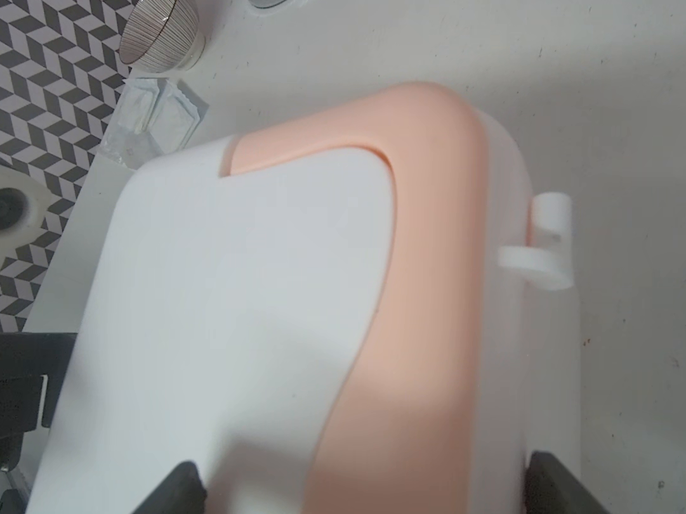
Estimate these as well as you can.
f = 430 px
- farther target (pixel <502, 261>, pixel <435, 6>): pixel <435, 6>
- camera-to-peach handle seen at <423, 237> distance: 9.1 cm
- measured depth of pixel <80, 507>: 12.6 cm
- pixel <59, 416> distance from lens: 15.3 cm
